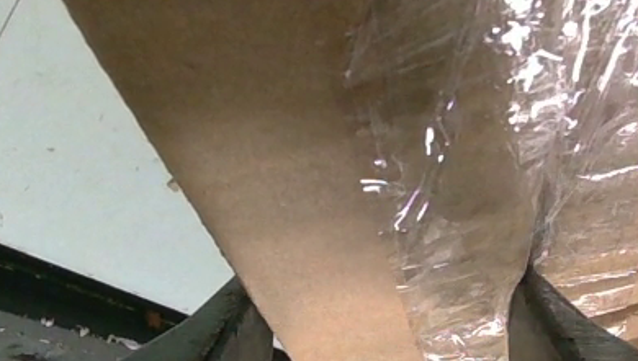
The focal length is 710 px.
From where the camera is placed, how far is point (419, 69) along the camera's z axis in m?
0.091

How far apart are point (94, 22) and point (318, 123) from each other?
0.030 meters

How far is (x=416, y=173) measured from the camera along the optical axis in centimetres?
10.5

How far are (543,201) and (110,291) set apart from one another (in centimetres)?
19.9

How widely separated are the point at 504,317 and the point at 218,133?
0.275 ft

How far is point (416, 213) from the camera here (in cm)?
11.3

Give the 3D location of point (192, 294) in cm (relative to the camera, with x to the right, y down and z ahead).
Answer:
(-5.1, 4.8, 29.8)

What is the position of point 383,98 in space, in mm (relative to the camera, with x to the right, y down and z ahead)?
(9, -11, 93)

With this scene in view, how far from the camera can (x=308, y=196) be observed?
10.5 centimetres

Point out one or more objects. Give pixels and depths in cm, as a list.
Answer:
- taped cardboard [473,98]: 9.6 cm

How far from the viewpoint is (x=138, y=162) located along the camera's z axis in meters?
0.234

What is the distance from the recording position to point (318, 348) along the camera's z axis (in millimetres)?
143

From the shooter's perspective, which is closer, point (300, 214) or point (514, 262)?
point (300, 214)

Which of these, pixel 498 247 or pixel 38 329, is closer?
pixel 498 247

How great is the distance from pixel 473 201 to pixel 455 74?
1.10 inches

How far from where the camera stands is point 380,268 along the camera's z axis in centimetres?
12.4

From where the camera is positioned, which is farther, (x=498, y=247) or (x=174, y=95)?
(x=498, y=247)

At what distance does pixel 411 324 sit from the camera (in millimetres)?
142
